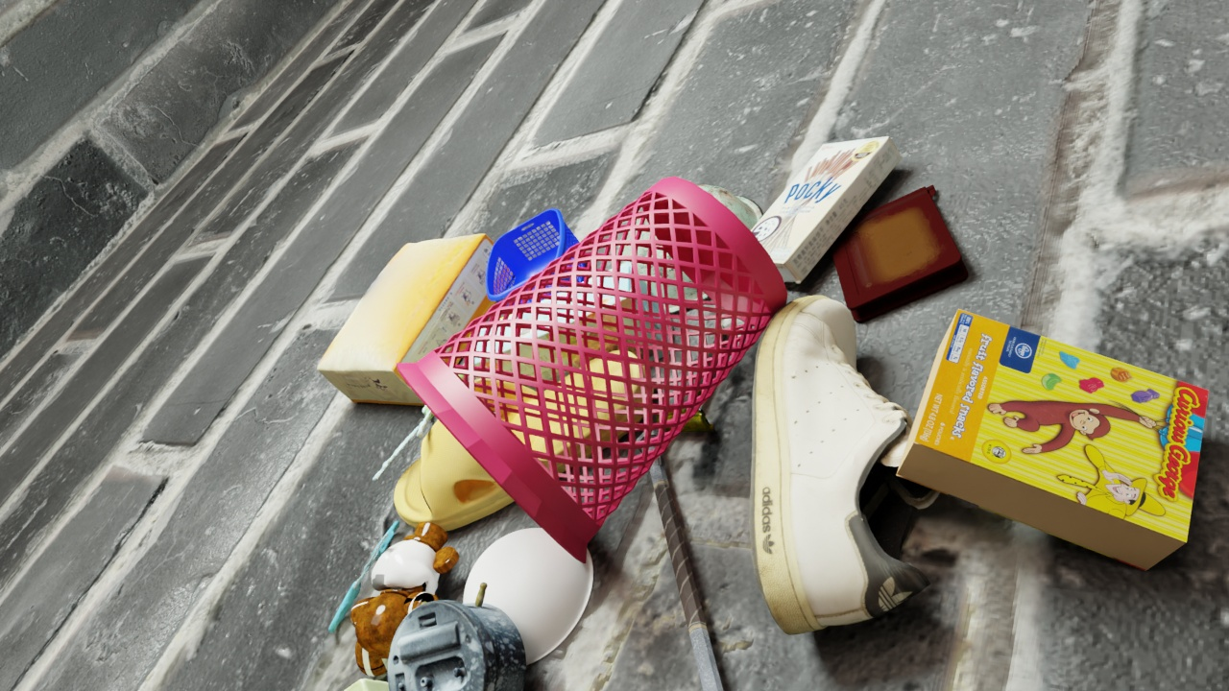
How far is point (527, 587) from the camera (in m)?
0.62
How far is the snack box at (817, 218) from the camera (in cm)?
74.5
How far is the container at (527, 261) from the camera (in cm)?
90.8
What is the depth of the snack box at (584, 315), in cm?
77.8
